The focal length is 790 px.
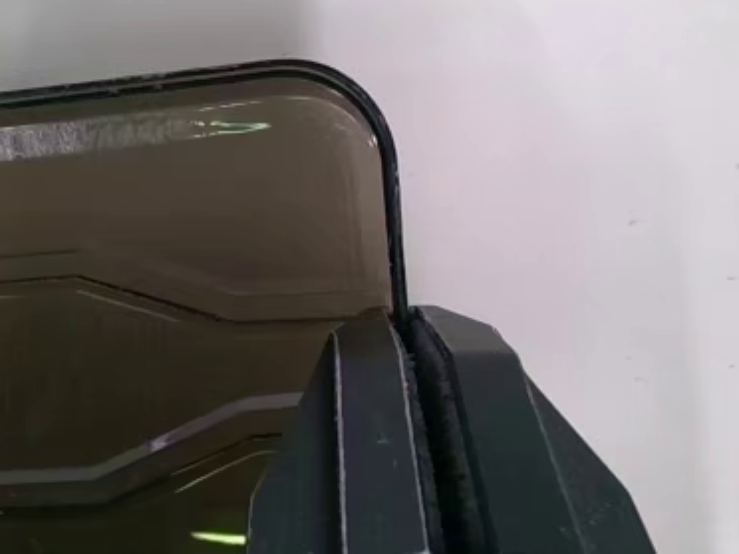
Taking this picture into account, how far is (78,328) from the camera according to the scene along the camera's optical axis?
104 millimetres

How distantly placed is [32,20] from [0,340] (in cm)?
6.2

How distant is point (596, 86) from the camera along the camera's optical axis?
128 mm

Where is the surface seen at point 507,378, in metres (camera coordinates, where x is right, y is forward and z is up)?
(0.013, 0.075, -0.009)

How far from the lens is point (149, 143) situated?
4.15 inches

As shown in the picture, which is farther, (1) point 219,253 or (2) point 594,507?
(1) point 219,253

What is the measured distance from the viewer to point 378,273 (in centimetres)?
10.3

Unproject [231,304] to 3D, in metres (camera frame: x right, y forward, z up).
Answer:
(-0.018, 0.104, -0.004)

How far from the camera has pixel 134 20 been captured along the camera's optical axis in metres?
0.133

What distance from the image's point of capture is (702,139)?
5.00 inches

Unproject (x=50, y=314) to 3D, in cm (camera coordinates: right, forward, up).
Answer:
(-4.4, 10.4, -0.5)

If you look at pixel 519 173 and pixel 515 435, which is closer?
pixel 515 435

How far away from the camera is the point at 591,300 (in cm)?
12.3

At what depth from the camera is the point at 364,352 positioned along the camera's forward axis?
0.264 feet

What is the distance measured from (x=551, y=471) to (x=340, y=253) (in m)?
0.045

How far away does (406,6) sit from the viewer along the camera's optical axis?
131 mm

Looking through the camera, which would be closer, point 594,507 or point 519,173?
point 594,507

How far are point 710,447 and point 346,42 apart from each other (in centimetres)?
8.4

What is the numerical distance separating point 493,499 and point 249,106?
65mm

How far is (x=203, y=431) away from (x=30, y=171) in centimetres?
4.4
